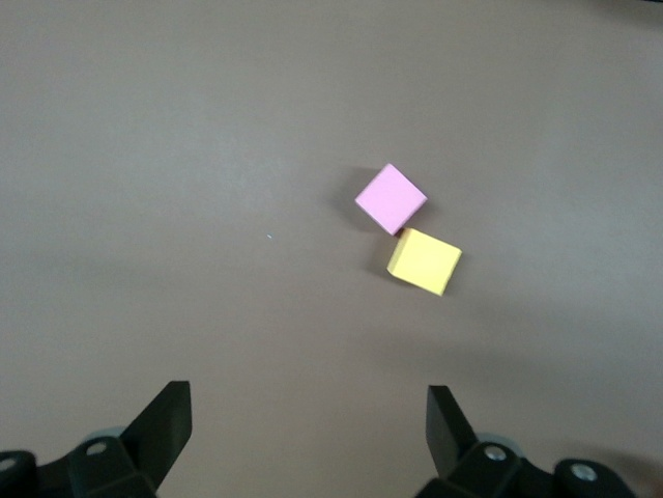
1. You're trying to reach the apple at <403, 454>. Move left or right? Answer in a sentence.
The camera can't see the apple from here.
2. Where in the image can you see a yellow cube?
<425, 260>
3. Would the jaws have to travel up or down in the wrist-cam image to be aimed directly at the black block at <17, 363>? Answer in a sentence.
I can't tell, because I don't see any black block.
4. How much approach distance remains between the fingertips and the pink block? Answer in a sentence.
Only counting the approach direction, the pink block is forward of the fingertip plane by 31.4 centimeters.
